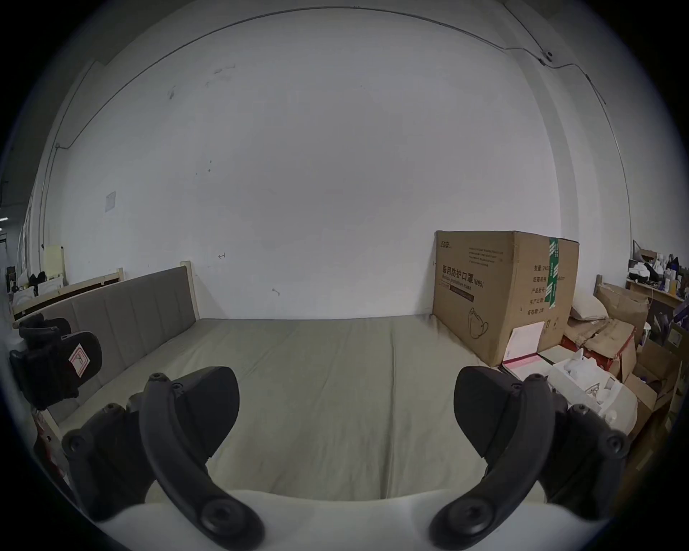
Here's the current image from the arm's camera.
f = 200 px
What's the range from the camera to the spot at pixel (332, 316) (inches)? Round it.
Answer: 46in.
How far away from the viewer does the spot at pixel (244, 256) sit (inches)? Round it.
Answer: 42in.
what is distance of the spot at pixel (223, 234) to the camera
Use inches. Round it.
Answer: 41in.
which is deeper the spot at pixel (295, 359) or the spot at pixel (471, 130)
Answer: The spot at pixel (471, 130).
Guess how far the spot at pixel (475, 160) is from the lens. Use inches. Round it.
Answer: 40in.
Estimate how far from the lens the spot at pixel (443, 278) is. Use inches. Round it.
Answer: 41in.
